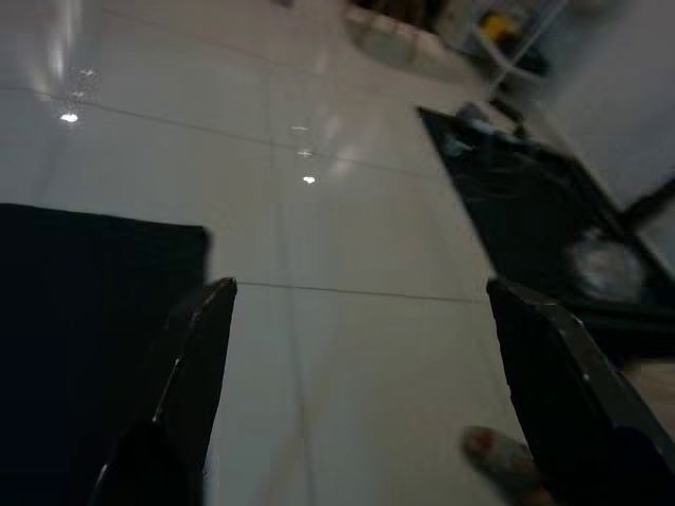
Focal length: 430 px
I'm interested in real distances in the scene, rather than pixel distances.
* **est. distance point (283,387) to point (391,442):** 10in
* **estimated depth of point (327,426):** 33in
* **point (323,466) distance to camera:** 32in
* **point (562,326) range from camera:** 3in
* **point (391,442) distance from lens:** 34in
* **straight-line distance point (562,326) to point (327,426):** 33in
